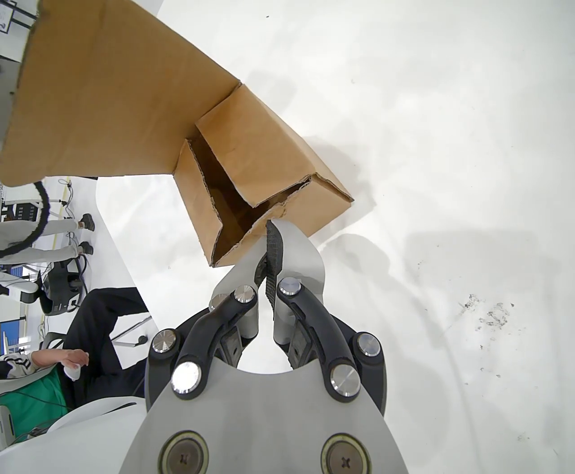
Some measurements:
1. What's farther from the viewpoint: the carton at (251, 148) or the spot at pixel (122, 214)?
the spot at pixel (122, 214)
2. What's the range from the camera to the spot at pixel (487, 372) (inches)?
roughly 4.5 inches
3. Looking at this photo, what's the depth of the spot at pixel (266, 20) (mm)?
roughly 218 millimeters
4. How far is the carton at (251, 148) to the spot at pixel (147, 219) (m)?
roughly 0.288 meters
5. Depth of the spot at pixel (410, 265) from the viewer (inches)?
roughly 5.6 inches
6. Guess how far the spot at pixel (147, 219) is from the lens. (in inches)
roughly 13.1 inches
